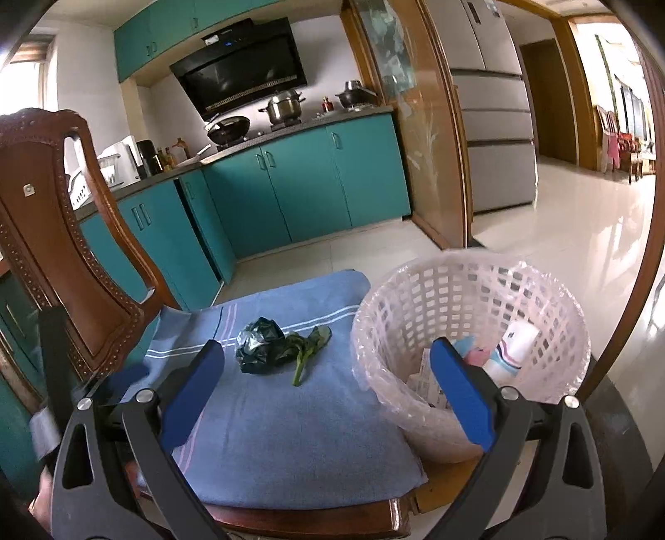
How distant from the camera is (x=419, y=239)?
1459 mm

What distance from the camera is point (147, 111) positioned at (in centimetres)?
142.5

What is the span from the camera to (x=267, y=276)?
59.59 inches

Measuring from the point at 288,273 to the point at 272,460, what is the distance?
131.7cm

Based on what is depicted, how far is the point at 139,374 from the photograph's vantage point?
359 mm

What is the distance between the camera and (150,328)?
1.477 ft

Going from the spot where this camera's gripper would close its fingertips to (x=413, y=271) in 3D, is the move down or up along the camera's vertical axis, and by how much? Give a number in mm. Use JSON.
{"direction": "up", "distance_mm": 34}

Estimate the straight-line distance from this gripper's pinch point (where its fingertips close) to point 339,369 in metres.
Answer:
0.176

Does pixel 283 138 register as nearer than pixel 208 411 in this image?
No

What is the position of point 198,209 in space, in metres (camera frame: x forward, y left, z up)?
(1.314, 0.755, 0.347)

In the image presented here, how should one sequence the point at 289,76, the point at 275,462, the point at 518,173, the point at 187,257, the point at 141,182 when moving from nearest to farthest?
the point at 275,462, the point at 141,182, the point at 187,257, the point at 518,173, the point at 289,76

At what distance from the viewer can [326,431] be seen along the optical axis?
0.715 feet

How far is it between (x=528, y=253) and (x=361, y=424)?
131.0 centimetres

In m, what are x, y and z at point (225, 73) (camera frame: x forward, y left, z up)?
(1.351, 0.761, 1.437)

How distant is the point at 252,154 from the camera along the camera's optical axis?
1434mm

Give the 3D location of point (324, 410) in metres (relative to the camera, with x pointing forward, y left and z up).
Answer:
(0.242, 0.005, -0.149)

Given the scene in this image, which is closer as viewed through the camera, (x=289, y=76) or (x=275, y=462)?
(x=275, y=462)

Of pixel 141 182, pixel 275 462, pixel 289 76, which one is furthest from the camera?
pixel 289 76

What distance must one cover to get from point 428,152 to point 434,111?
0.813 ft

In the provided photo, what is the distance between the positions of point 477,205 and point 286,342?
164.4 cm

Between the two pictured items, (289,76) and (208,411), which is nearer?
(208,411)

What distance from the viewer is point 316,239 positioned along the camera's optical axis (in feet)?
5.716

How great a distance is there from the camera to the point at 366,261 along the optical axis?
55.11 inches

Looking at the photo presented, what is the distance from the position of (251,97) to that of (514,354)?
6.903 feet

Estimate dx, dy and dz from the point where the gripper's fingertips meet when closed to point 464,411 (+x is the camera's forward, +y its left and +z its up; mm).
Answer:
(-54, -49, -17)

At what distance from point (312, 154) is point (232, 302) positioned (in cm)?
125.3

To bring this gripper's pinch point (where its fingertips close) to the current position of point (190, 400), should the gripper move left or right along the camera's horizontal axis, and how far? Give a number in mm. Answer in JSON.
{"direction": "left", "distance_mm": 53}
